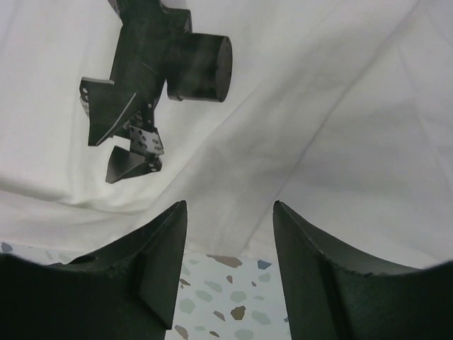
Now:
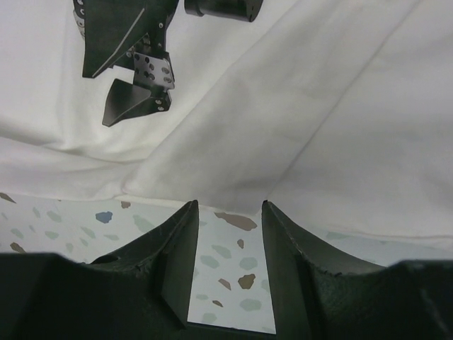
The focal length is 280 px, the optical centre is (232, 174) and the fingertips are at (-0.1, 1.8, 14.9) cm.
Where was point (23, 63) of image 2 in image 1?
[38, 135]
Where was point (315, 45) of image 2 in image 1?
[273, 121]
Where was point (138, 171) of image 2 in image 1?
[140, 220]
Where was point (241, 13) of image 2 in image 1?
[213, 96]
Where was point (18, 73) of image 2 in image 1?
[35, 143]
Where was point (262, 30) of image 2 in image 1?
[230, 110]
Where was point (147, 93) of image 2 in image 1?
[142, 158]
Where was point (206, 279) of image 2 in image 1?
[202, 311]
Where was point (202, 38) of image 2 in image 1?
[183, 117]
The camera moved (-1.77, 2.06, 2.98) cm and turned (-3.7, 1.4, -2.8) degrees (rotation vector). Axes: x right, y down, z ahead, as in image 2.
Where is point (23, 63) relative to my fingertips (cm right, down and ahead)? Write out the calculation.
Same point in image 1: (38, 135)
Lens distortion: small
Without the rotation = (38, 135) rotated by (3.7, -1.4, 2.8) degrees = (28, 106)
Shift in y = 106 − 63 = 43 px
Pixels from centre = 106 − 174 = -68 px
Depth = (focal length × move down − pixels from centre × move ahead) ÷ shift = (280 × 2.06 − (-68) × 2.98) ÷ 43 = (576.8 − (-202.64)) ÷ 43 = 779.44 ÷ 43 = 18.1 cm
Right of the camera ≈ -13.8 cm
Down from the camera ≈ -7.3 cm
From the fingertips = (right, down, depth) − fingertips = (-13.8, -7.3, 18.1) − (-0.1, 1.8, 14.9) = (-13.7, -9.1, 3.2) cm
If I closed now, would that point be between the fingertips? no
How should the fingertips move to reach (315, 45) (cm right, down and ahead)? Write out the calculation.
Same point in image 1: (273, 121)
Lens distortion: small
Without the rotation = (273, 121) rotated by (3.7, -1.4, 2.8) degrees = (270, 104)
Shift in y = 104 − 45 = 59 px
Pixels from centre = 104 − 174 = -70 px
Depth = (focal length × move down − pixels from centre × move ahead) ÷ shift = (280 × 2.06 − (-70) × 2.98) ÷ 59 = (576.8 − (-208.6)) ÷ 59 = 785.4 ÷ 59 = 13.3 cm
Right of the camera = (x − centre x) × depth ÷ focal length = (315 − 232) × 13.3 ÷ 280 = 3.9 cm
Down from the camera = (y − centre y) × depth ÷ focal length = (45 − 174) × 13.3 ÷ 280 = -6.1 cm
From the fingertips = (right, down, depth) − fingertips = (3.9, -6.1, 13.3) − (-0.1, 1.8, 14.9) = (4.0, -7.9, -1.6) cm
If I closed now, would that point be between the fingertips? no
